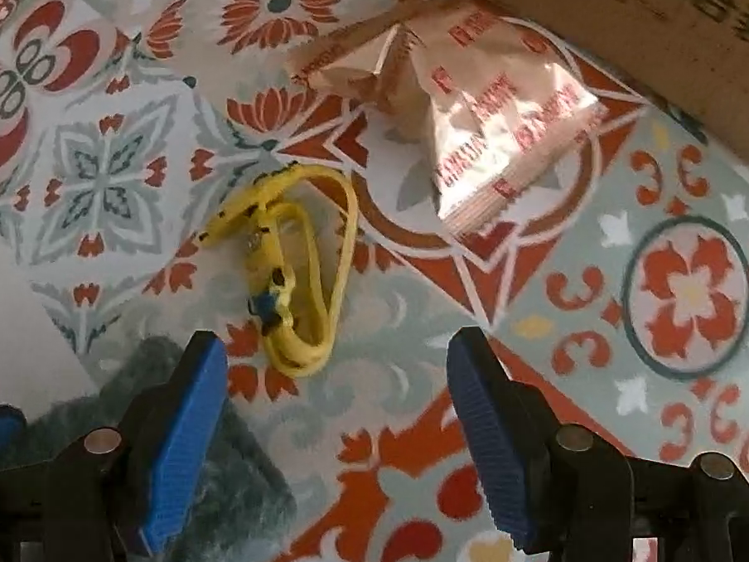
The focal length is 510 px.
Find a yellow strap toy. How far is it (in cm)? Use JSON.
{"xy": [296, 327], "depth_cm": 13.6}
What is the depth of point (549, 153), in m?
0.142
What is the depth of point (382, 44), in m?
0.139
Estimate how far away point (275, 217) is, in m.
0.147
